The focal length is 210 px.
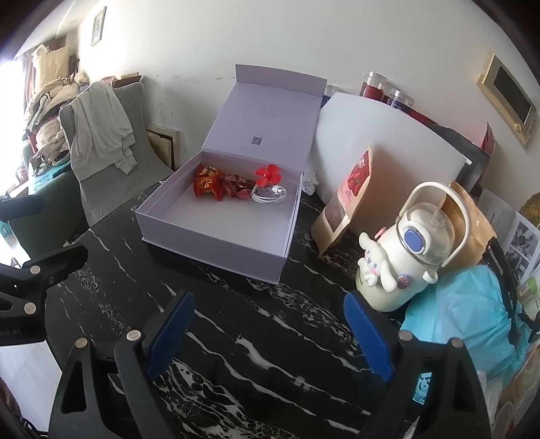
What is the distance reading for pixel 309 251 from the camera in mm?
335

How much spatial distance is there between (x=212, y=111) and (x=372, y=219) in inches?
27.79

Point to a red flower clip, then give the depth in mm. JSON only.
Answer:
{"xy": [267, 174], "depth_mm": 387}

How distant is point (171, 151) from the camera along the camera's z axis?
91.1cm

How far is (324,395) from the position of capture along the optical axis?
181mm

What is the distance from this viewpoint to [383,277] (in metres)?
0.207

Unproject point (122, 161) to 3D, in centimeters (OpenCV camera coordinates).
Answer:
(-66.1, -32.5, 72.8)

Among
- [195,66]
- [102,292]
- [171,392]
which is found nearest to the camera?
[171,392]

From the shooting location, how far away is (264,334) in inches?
9.03

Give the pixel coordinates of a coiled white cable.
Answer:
(269, 195)

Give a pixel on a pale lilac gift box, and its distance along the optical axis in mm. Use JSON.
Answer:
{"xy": [216, 248], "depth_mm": 258}

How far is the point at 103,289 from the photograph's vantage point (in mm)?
217

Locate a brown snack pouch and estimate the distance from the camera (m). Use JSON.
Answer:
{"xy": [348, 199], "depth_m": 0.267}

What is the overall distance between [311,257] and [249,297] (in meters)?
0.123

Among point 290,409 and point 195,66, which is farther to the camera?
point 195,66

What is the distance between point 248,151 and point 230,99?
165 mm

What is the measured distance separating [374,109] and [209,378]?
46.3 centimetres

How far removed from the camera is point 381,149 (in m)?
0.289

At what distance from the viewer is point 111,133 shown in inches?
24.72

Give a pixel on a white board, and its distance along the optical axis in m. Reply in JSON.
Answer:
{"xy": [381, 142], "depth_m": 0.286}

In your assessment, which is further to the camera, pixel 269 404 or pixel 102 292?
pixel 102 292

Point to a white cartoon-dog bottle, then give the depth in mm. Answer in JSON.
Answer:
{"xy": [402, 260], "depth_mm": 202}

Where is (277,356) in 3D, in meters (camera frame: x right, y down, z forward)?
(0.011, 0.143, 0.212)
